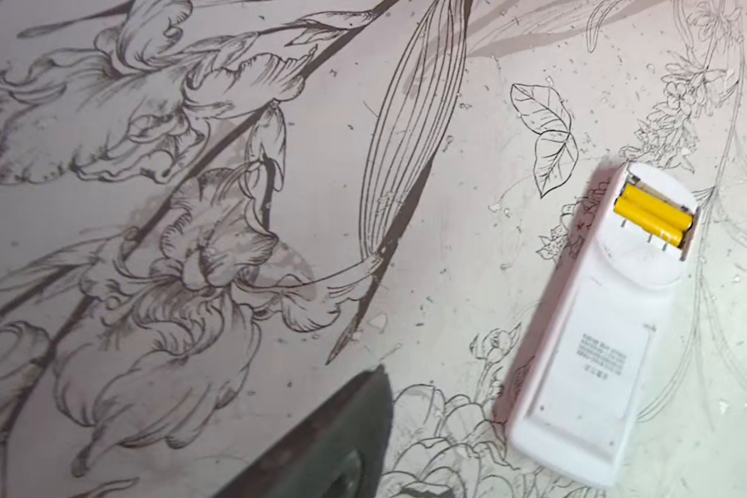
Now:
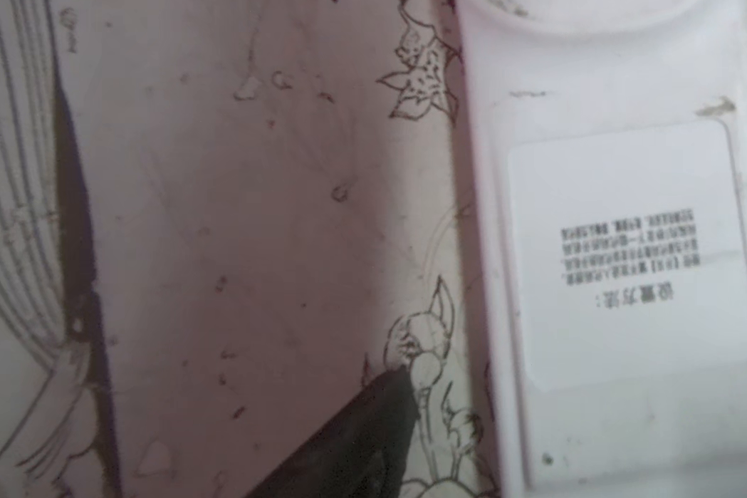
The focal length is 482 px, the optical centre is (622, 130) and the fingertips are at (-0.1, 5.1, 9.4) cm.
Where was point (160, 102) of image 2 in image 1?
[461, 190]
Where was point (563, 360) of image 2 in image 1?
[562, 378]
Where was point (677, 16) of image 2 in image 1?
[654, 289]
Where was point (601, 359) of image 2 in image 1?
[574, 385]
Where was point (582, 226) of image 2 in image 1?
[590, 337]
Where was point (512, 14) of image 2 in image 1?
[606, 254]
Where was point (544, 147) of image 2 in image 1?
[591, 302]
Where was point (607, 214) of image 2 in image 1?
[600, 338]
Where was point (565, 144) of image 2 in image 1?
[599, 306]
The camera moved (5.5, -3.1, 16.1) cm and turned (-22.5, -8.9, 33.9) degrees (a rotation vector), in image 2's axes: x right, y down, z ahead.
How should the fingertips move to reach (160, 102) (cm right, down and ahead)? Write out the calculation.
In image 1: (461, 190)
Lens distortion: small
Without the rotation = (461, 190) rotated by (22.5, 8.9, -33.9) degrees = (542, 66)
Parallax in x = 542 - 160 = 382 px
Pixels from centre = 542 - 622 = -80 px
Depth = (focal length * move right - pixels from centre * move ahead) / parallax = (482 * 5.5 - (-80) * 16.1) / 382 = (2651 - (-1288)) / 382 = 3939 / 382 = 10.3 cm
Right of the camera = (x - centre x) * depth / focal length = (160 - 622) * 10.3 / 482 = -9.9 cm
Down from the camera = (y - centre y) * depth / focal length = (102 - 130) * 10.3 / 482 = -0.6 cm
Offset = (right, down, depth) - fingertips = (-9.9, -0.6, 10.3) - (-0.1, 5.1, 9.4) = (-9.8, -5.7, 0.9) cm
Between the fingers? no
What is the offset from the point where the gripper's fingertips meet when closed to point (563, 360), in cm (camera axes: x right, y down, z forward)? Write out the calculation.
In image 1: (562, 378)
Lens distortion: small
Without the rotation = (562, 378) rotated by (22.5, 8.9, -33.9) degrees = (719, 152)
Parallax in y = 152 - 360 = -208 px
Pixels from centre = 152 - 130 = 22 px
Depth = (focal length * move down - pixels from centre * move ahead) / parallax = (482 * (-3.1) - 22 * 16.1) / (-208) = (-1494.2 - 354.2) / (-208) = -1848.4 / (-208) = 8.9 cm
Right of the camera ≈ -1.1 cm
Down from the camera ≈ 4.0 cm
Offset = (right, down, depth) - fingertips = (-1.1, 4.0, 8.9) - (-0.1, 5.1, 9.4) = (-1.0, -1.1, -0.5) cm
Between the fingers? maybe
